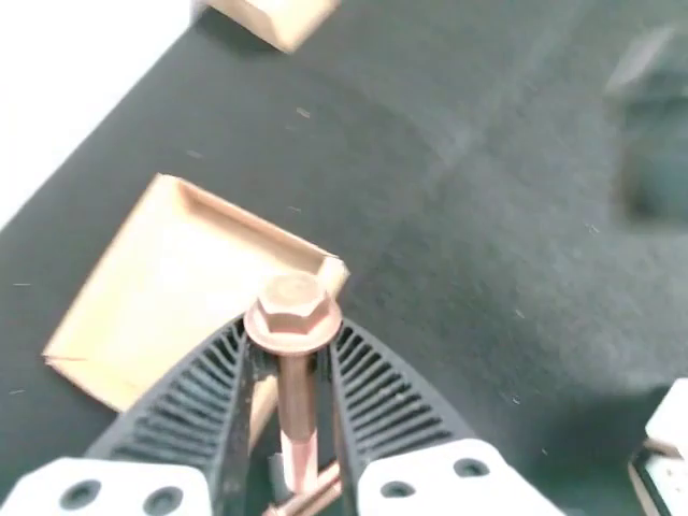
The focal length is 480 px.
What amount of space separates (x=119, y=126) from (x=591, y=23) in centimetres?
46.4

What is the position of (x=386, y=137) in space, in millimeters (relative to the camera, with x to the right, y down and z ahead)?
(37, -103, 423)

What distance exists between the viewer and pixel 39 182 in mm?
533

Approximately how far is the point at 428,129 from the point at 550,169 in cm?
10.4

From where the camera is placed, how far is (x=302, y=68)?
1.575 ft

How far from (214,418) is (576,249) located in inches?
12.64

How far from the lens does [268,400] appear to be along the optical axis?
0.364 m

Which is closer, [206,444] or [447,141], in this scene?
[206,444]

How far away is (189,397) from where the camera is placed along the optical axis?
93 millimetres

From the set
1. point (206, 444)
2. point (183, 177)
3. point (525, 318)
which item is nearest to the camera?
point (206, 444)

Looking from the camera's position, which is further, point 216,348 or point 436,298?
point 436,298

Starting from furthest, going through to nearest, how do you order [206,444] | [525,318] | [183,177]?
1. [183,177]
2. [525,318]
3. [206,444]

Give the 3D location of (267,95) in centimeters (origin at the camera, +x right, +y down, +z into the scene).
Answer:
(-7.5, -15.7, 47.7)

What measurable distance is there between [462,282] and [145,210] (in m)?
0.285

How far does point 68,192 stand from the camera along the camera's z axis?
493mm

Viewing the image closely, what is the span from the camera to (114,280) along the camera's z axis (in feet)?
1.376

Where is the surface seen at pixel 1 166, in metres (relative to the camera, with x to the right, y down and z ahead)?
(-0.347, -0.090, 0.492)

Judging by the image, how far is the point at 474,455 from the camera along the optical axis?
7.7 centimetres

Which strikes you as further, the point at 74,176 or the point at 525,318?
the point at 74,176

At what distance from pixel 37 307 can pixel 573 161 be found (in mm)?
476

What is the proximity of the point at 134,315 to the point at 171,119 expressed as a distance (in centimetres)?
20.7

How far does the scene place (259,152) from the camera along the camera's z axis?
45.1 cm

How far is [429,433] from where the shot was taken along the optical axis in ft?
0.278
